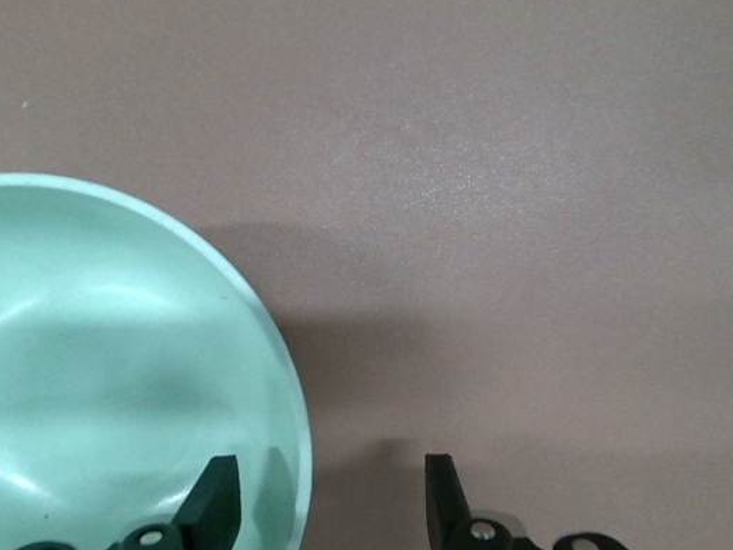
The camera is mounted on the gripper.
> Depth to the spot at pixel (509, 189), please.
I'd say 17.9 cm.
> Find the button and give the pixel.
No button in view, so I can't say.
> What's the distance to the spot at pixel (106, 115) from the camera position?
The spot at pixel (106, 115) sits about 17.5 cm away.
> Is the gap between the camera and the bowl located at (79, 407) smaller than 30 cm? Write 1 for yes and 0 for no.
1
